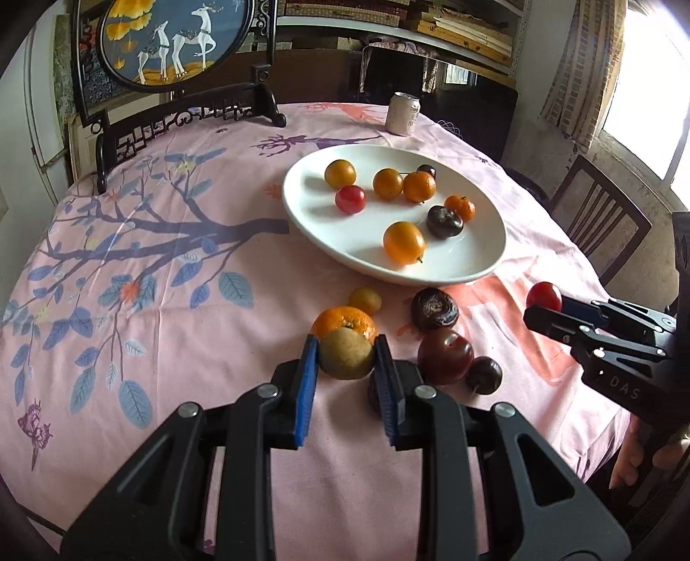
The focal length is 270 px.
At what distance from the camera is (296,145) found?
1.290 feet

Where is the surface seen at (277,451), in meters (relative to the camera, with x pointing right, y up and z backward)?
(-0.042, -0.111, -0.135)

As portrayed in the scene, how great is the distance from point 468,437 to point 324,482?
11.0cm

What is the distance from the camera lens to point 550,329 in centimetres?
13.1

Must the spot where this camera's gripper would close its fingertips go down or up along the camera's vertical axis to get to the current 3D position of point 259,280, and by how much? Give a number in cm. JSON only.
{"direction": "up", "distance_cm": 2.9}

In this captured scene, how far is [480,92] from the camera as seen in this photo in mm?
1045

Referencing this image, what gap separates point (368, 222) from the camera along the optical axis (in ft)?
0.909

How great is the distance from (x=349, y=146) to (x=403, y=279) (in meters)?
0.239

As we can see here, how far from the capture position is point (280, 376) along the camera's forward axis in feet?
0.303

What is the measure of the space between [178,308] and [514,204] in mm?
474

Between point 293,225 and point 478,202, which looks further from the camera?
point 478,202

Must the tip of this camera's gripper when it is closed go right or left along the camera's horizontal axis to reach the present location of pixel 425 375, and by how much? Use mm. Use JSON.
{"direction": "right", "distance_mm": 55}

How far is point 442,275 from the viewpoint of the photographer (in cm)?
23.9

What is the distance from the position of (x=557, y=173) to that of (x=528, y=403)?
60.55 inches

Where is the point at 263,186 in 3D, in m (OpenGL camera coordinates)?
(-0.100, 0.107, -0.302)

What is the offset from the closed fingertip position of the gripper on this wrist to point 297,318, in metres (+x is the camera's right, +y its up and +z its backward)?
(-0.036, 0.001, -0.069)

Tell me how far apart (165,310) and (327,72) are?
1188mm

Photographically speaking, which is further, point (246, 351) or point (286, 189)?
point (286, 189)

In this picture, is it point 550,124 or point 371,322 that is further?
point 550,124

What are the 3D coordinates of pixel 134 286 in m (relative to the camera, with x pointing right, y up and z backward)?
(-0.199, -0.012, -0.193)

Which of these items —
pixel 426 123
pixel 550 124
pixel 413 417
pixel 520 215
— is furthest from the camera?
pixel 550 124

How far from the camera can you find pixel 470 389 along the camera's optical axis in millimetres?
174

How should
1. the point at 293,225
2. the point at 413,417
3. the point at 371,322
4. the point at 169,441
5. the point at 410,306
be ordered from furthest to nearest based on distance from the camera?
the point at 293,225, the point at 410,306, the point at 371,322, the point at 413,417, the point at 169,441

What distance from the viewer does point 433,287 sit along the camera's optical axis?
8.37 inches

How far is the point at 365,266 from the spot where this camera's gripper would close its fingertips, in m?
0.078

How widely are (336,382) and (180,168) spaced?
37.3 centimetres

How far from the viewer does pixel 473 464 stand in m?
0.126
